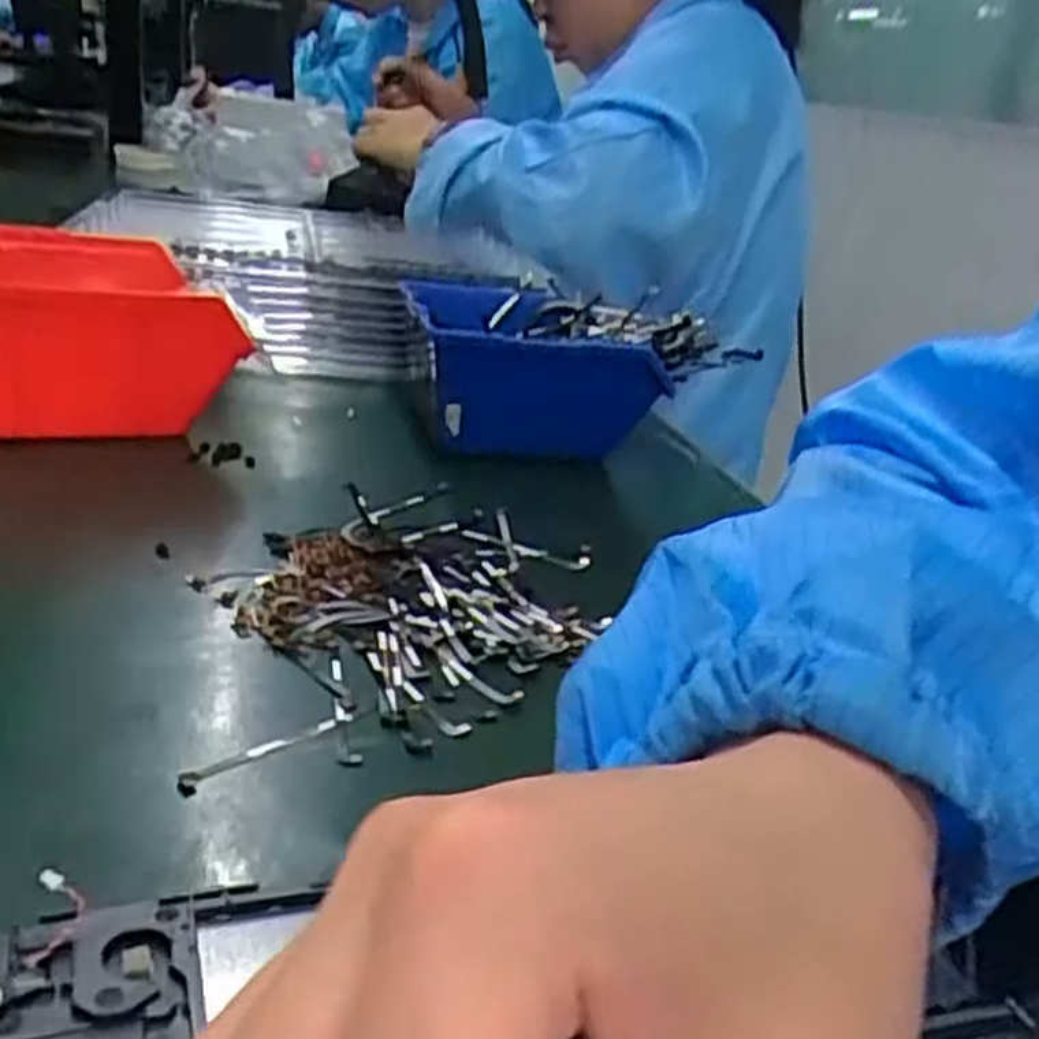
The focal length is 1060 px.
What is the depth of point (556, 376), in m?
0.513
